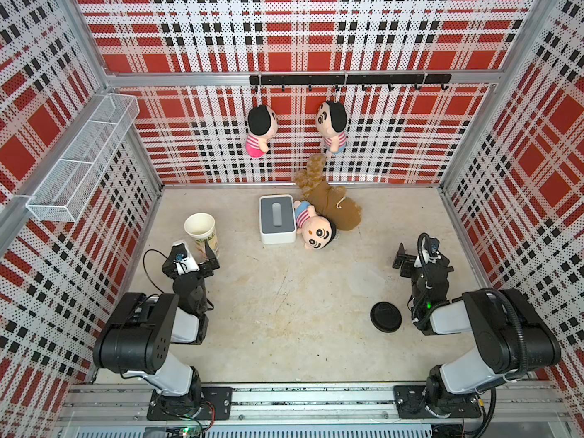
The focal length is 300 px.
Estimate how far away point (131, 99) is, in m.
0.903
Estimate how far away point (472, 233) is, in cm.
111.2
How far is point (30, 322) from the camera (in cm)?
66.3
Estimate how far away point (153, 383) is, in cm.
54.4
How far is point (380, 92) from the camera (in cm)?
98.2
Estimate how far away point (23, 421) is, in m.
0.643
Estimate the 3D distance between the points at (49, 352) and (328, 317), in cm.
70.3
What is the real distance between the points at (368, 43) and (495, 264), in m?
0.801
